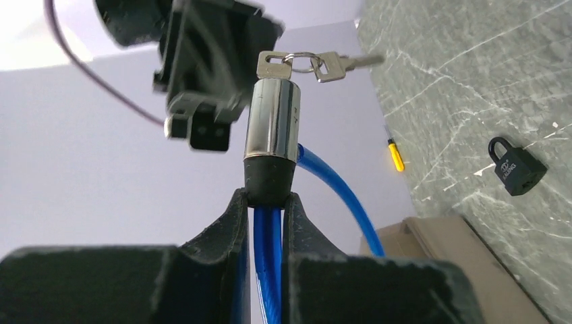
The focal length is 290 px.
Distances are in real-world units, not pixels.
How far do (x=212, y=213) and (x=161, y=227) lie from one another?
0.458 ft

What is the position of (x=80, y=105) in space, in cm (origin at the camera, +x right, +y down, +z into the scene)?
(-62.0, -17.6, 87.3)

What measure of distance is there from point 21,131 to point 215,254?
3.559ft

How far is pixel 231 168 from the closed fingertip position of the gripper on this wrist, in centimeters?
69.4

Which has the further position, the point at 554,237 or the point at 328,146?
the point at 328,146

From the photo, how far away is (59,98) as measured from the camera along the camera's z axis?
0.88m

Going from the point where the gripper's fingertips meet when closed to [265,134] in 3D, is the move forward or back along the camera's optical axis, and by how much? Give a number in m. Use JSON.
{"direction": "back", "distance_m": 0.018}

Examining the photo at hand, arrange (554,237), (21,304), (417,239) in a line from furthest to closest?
(417,239) > (554,237) > (21,304)

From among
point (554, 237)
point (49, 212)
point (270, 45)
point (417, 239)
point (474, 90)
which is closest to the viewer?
point (270, 45)

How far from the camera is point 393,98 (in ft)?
2.61

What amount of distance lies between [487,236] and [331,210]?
358 millimetres

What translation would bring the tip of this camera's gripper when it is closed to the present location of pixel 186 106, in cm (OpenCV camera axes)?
(-7.3, -6.3, 8.5)

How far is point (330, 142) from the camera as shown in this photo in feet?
2.79

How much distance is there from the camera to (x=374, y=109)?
2.920ft

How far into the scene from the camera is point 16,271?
3.3cm

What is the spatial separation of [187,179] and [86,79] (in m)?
0.47

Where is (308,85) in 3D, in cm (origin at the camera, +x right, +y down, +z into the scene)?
(7.3, -24.6, 91.5)

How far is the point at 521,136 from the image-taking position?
416 mm

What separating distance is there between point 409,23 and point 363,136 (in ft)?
1.04

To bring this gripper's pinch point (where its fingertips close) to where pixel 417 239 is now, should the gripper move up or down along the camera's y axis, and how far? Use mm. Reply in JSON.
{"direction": "down", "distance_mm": 124}

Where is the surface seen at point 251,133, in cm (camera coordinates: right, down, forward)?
(-1.5, -1.4, 13.4)

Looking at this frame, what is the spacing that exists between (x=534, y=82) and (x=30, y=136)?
3.835ft

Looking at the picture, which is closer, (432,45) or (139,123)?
(432,45)

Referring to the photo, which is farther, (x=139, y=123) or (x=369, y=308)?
(x=139, y=123)

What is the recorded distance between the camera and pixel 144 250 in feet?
0.11

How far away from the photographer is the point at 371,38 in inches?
34.15

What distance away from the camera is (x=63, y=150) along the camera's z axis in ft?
2.72
